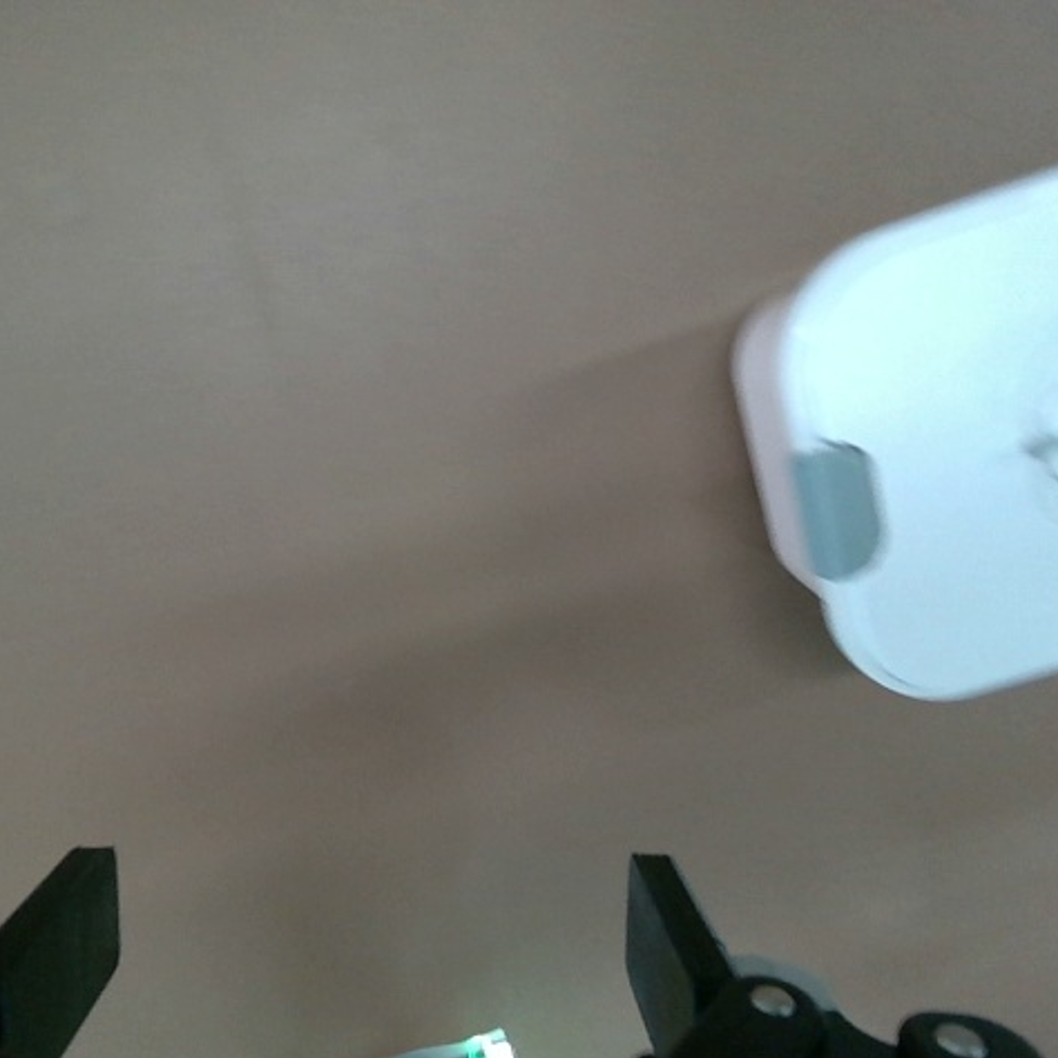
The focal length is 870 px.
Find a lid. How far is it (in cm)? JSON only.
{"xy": [963, 347], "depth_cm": 39.8}
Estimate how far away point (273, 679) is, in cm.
58.0
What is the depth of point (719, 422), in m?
0.55
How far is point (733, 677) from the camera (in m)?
0.59
